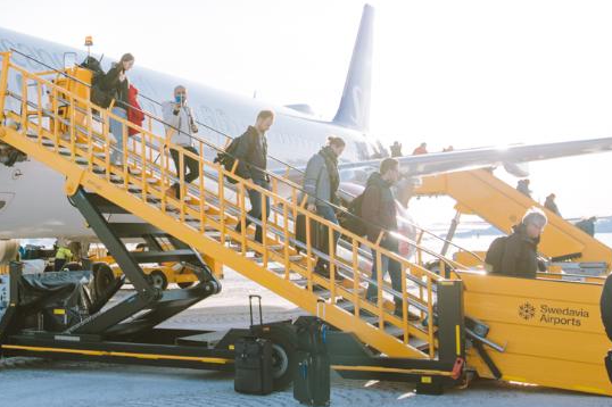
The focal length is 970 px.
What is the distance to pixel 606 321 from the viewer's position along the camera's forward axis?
706 centimetres

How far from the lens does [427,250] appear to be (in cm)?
1069

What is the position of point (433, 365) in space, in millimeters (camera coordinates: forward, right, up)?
(9195, 1120, -1453)

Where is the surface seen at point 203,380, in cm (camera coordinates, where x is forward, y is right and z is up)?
(1002, -107, -181)

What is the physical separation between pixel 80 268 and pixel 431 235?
4495 millimetres

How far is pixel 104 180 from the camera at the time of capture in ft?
34.1

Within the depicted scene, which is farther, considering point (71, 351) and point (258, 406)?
point (71, 351)

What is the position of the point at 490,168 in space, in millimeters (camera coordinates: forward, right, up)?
(21276, 3805, 760)

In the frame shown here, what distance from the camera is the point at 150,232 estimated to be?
1130cm

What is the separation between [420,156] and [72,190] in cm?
1136

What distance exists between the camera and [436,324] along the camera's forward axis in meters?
9.67

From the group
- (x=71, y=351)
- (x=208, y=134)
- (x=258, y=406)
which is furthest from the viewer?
(x=208, y=134)

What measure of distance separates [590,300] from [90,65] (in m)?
6.71

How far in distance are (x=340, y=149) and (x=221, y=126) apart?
723 centimetres

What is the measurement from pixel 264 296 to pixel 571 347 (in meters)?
15.7

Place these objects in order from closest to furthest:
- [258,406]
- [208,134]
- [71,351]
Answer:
[258,406]
[71,351]
[208,134]

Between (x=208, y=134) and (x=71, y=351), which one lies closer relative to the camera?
(x=71, y=351)

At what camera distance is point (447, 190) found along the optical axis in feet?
65.2

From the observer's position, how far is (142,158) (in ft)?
35.6

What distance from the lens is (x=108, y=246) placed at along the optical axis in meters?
10.7

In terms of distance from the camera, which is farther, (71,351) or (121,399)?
(71,351)

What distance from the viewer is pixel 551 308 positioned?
30.3 feet

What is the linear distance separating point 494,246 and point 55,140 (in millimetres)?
4890
